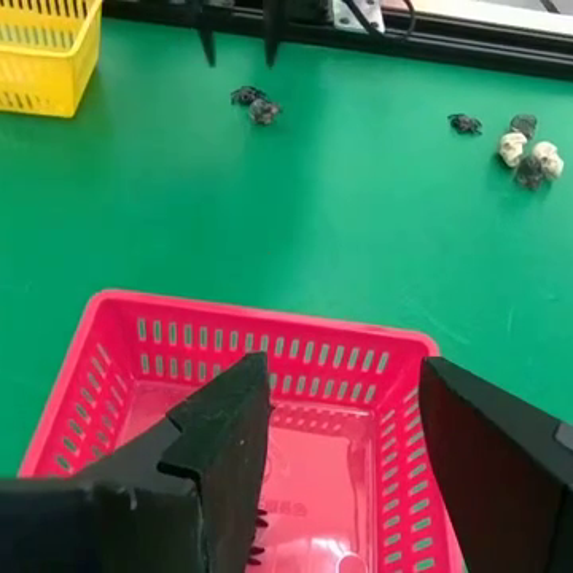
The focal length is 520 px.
### For alignment with the red tray near (312, 452), what lateral step should the arm take in millimetres? Reply in plain English.
It comes to 5 mm left.

### In the wrist image, what vertical offset does the red tray near (312, 452) have from the end effector's pointing axis in millimetres? Reply in plain English.
I'd say 105 mm down.

### Tell me how much farther the gripper must advance to line up with the red tray near (312, 452). [millimetres] Reply in plain English.
109 mm more.

